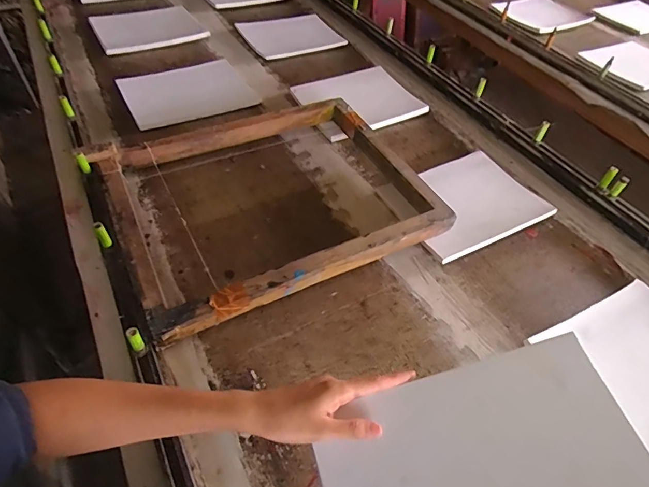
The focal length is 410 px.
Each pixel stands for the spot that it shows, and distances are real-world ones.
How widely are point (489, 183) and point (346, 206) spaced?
11.48 inches

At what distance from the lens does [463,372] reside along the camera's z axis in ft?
1.269

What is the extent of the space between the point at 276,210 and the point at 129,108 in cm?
42.0

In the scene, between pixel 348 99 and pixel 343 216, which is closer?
pixel 343 216

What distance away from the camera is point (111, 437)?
35.1 cm

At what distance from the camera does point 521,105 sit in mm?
1690

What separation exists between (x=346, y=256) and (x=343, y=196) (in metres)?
0.186

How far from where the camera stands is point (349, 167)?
33.26 inches

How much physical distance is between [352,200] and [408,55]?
1.966 ft

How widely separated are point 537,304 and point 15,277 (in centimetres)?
124.7

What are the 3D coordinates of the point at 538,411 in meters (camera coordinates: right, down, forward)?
(0.192, 0.150, 0.370)

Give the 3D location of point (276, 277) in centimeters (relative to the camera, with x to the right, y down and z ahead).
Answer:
(-6.7, 4.9, 58.2)

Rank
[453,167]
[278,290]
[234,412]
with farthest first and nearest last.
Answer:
[453,167], [278,290], [234,412]

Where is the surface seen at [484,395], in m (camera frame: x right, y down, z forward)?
(0.145, 0.138, 0.376)

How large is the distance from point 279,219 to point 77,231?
33.6 centimetres

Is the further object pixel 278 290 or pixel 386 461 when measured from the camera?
pixel 278 290

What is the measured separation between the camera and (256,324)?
23.29 inches

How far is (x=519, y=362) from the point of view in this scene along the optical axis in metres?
0.382

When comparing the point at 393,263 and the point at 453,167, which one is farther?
the point at 453,167

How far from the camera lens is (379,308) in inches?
24.48

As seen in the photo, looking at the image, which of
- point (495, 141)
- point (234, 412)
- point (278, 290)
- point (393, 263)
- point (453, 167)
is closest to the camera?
point (234, 412)

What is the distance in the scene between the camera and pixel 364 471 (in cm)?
35.3

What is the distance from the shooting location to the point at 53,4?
47.21 inches
